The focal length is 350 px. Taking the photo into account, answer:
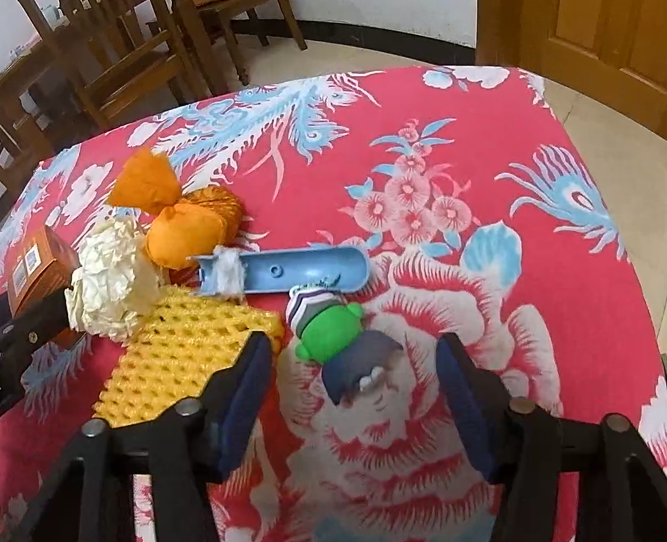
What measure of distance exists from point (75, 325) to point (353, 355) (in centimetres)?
12.6

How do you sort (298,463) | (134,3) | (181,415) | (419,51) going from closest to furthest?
(181,415) → (298,463) → (134,3) → (419,51)

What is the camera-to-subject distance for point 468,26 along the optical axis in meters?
0.969

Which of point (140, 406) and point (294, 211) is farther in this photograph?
point (294, 211)

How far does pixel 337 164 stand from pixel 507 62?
1.330 m

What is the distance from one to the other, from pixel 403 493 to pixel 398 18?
5.125ft

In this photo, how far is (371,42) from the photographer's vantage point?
52.58 inches

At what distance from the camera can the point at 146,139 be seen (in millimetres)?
261

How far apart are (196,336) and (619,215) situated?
1.040m

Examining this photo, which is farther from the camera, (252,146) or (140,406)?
(252,146)

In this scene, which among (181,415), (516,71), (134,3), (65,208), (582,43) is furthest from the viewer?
(582,43)

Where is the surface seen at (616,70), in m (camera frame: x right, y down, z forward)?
(1.033, -0.723, 0.769)

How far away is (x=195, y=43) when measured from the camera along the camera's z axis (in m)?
0.994

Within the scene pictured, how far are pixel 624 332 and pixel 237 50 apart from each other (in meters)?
1.662

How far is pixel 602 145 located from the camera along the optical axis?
83.1cm

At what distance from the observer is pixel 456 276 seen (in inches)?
5.49

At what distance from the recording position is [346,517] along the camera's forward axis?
0.327ft

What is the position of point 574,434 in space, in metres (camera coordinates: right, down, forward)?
(0.057, 0.041, 0.061)

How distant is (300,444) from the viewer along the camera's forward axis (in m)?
0.117

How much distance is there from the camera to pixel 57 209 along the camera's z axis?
0.246 metres

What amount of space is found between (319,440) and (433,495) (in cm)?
4.6

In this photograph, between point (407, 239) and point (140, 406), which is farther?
point (407, 239)

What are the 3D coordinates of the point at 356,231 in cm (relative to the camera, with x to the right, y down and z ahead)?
(1.1, -1.9, 16.2)
